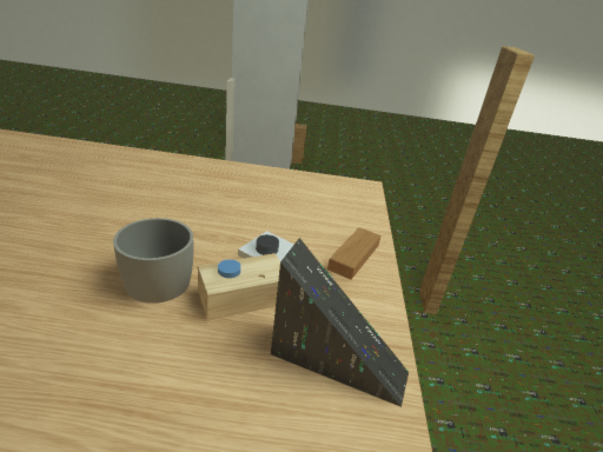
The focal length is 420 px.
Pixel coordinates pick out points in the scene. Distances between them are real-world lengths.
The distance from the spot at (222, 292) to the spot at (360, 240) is 23.9 centimeters.
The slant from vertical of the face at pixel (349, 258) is 89 deg.
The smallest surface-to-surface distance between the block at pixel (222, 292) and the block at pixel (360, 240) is 7.8 centimeters.
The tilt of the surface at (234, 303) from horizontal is 90 deg.
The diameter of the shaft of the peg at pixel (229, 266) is 2.7 centimeters.
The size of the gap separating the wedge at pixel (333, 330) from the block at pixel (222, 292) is 3.5 centimeters.
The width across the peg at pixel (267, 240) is 3.2 centimeters.
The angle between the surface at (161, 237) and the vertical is 3 deg.
